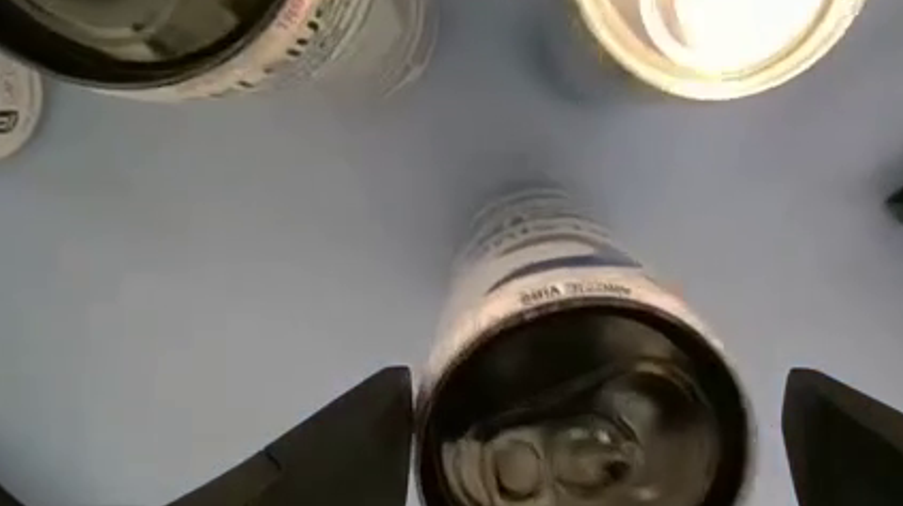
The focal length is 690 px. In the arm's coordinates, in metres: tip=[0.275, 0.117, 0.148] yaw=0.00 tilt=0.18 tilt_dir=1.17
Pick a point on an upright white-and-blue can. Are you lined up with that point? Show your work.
Upright white-and-blue can: pixel (588, 455)
Where the gripper would land: (606, 400)
Offset right in the picture ≈ -0.003 m
Offset up in the picture ≈ -0.008 m
Picture right, in the arm's axes = (cos(yaw), sin(yaw)) = (cos(0.00), sin(0.00)) = (1.000, 0.000)
Picture up, in the arm's axes = (-sin(yaw), cos(yaw)) = (0.000, 1.000)
Move = offset right × picture right + offset up × picture up = -0.003 × (1.000, 0.000) + (-0.008) × (0.000, 1.000) = (-0.003, -0.008) m
Target = tip + move = (0.275, 0.117) + (-0.003, -0.008) = (0.272, 0.109) m
Distance to move = √((-0.003)² + (-0.008)²) = 0.009 m
Lined up (within 0.02 m)? 0.009 < 0.02, so yes
